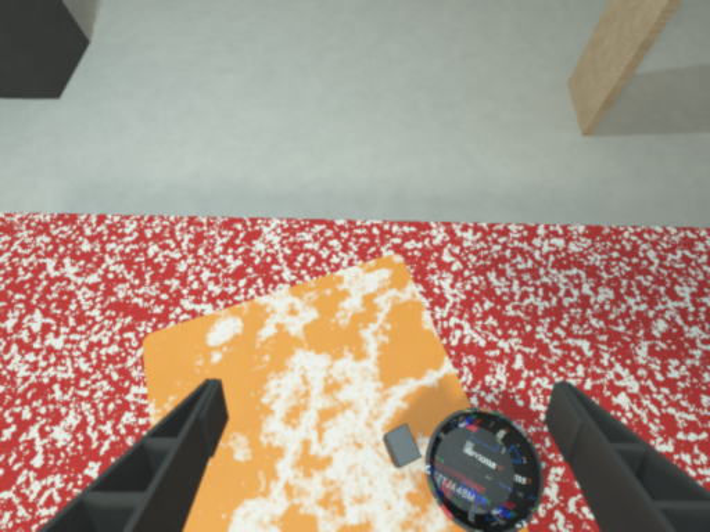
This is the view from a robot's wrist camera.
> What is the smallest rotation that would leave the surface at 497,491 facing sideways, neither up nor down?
90°.
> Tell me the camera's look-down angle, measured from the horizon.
63°.
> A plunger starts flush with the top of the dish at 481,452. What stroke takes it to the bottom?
1.3 inches.
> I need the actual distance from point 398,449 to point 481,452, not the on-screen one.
4.0 inches.
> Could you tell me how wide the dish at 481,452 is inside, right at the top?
3.2 inches.
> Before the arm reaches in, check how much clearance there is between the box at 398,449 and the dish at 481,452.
0.3 inches.
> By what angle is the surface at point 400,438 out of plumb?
90°.
